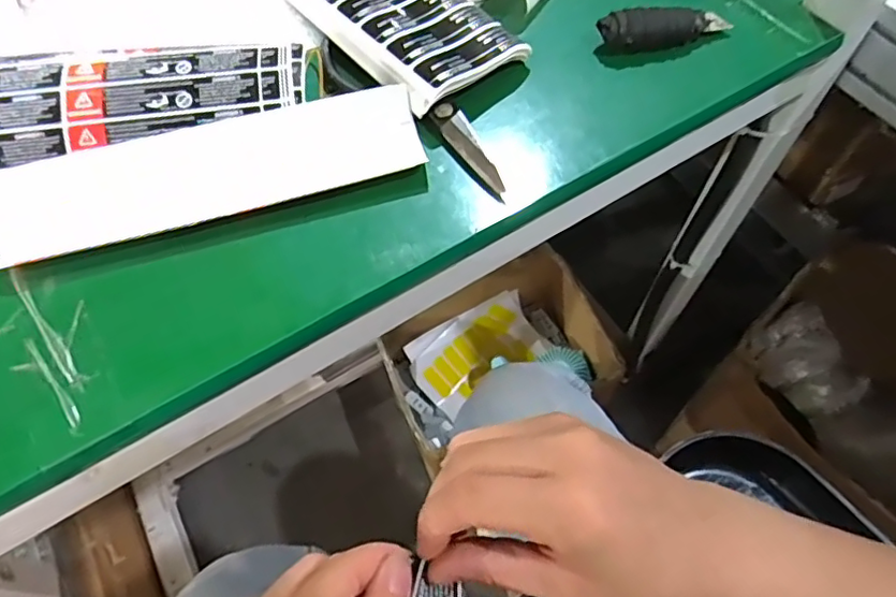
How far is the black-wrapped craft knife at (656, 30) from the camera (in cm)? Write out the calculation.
Opposite edges: (599, 34), (732, 25)
Physical size parallel to the image plane ≈ 9.5 cm
Apparent size = sqrt((732 - 599)^2 + (34 - 25)^2) = 133 px
Focal length ≈ 620 px
Depth = focal length * physical size / apparent size = 620 * 9.5 / 133 = 44.3 cm
